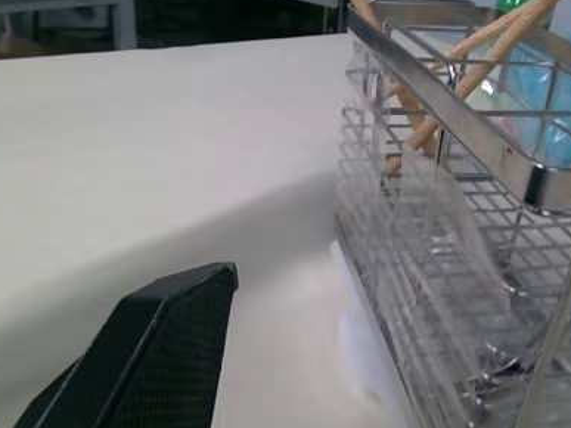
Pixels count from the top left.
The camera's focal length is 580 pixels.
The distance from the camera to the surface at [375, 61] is 10.0 inches.
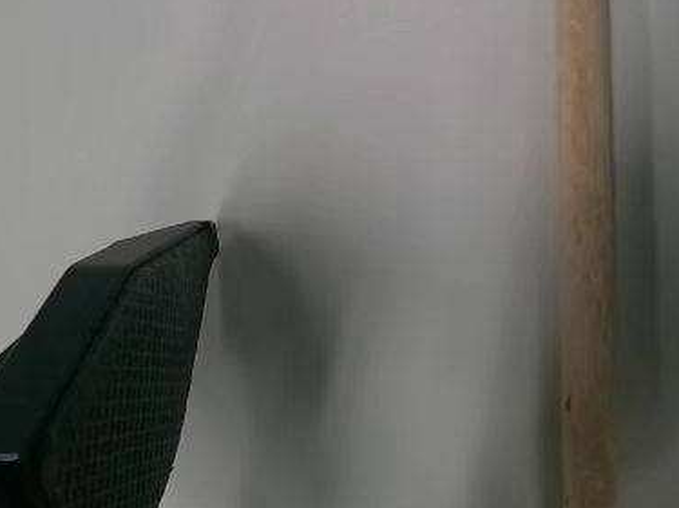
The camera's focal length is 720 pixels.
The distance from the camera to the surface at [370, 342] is 3.9 inches.
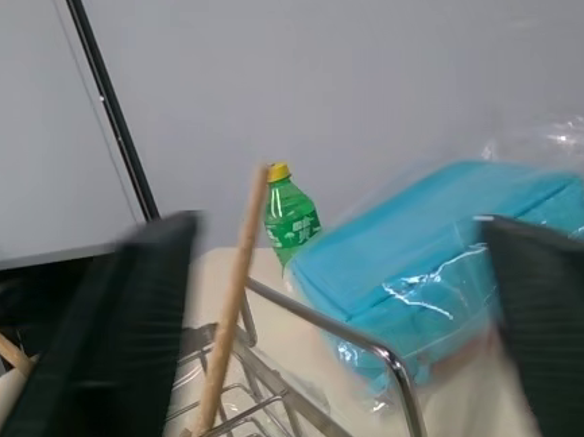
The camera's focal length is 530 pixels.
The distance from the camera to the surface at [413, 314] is 14.9 inches.
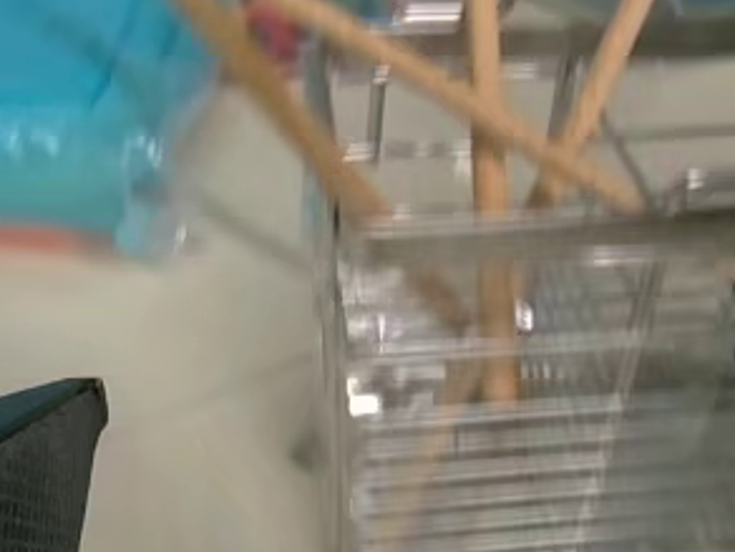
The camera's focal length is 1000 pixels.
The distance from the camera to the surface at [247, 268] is 15.8 inches.
